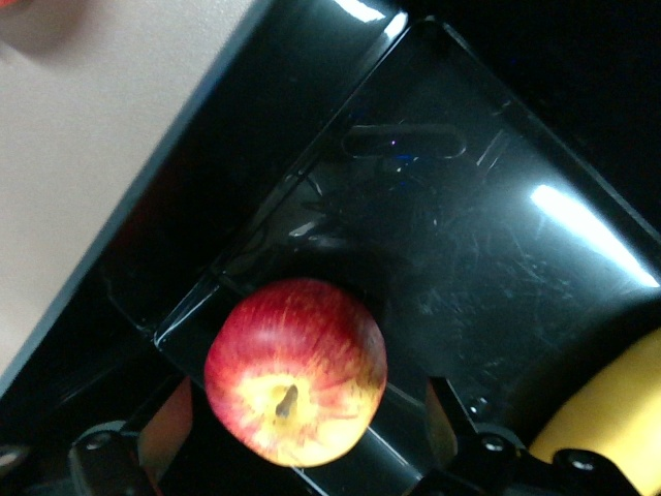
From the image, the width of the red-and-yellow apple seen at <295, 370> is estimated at 6.6 centimetres.
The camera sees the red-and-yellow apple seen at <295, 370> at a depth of 13.9 centimetres.
